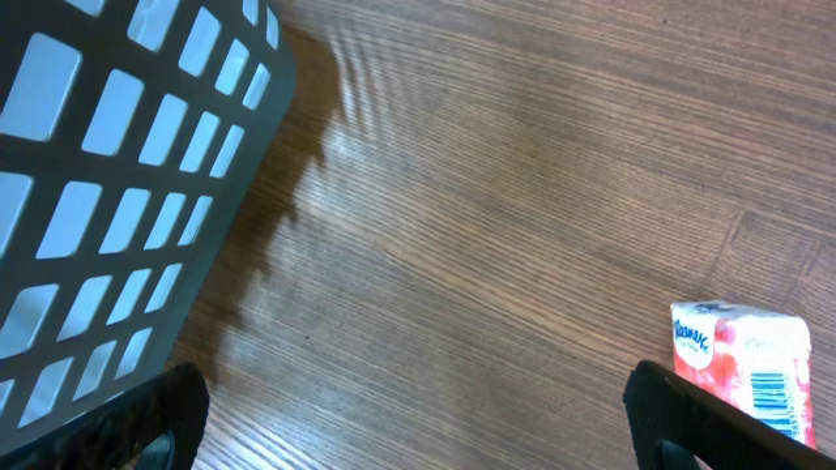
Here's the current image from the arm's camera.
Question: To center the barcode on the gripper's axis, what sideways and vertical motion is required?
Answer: 13 cm right / 5 cm down

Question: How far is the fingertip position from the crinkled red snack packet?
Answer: ~14 cm

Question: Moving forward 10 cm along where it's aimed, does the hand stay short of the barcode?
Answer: No

